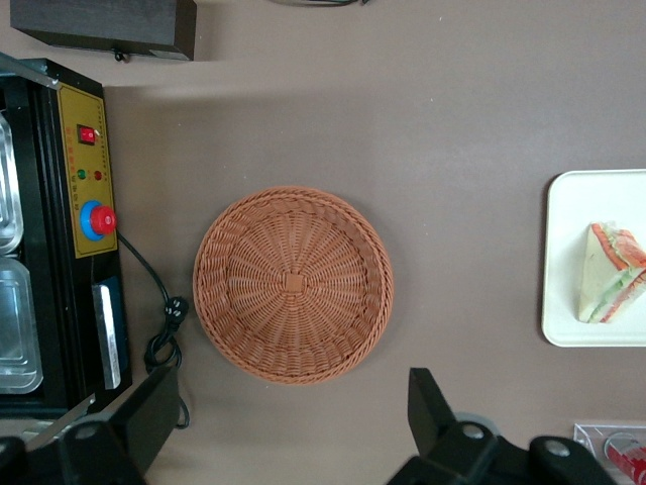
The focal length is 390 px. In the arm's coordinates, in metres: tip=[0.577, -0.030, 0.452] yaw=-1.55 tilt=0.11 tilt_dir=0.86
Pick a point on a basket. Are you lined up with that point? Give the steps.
Basket: pixel (293, 275)
Spot straight below the gripper: (338, 255)
Gap right in the image ≈ -0.070 m
Gap up in the image ≈ -0.031 m
Image right, in the arm's axes = (cos(yaw), sin(yaw)) = (cos(-1.55), sin(-1.55)) = (0.021, -1.000)
Image up, in the arm's axes = (-sin(yaw), cos(yaw)) = (1.000, 0.021)
Move = gap right × image right + gap up × image up = -0.070 × (0.021, -1.000) + (-0.031) × (1.000, 0.021) = (-0.032, 0.069) m
Target = tip + move = (0.577, -0.030) + (-0.032, 0.069) = (0.545, 0.039) m
Length of the move = √((-0.032)² + 0.069²) = 0.076 m
Lined up (within 0.02 m)? 0.076 ≥ 0.02, so no
